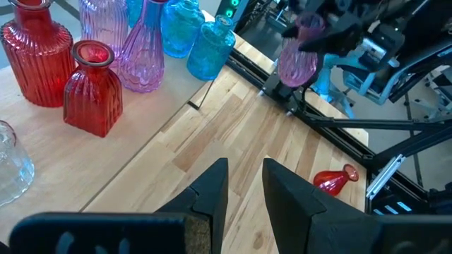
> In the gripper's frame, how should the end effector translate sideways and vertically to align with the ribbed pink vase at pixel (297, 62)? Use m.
right: 0.093 m / up: 0.033 m
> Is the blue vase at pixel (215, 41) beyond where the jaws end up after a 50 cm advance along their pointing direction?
no
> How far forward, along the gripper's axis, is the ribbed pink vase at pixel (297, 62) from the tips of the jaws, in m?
roughly 0.255 m
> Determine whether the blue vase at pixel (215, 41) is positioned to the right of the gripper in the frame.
no
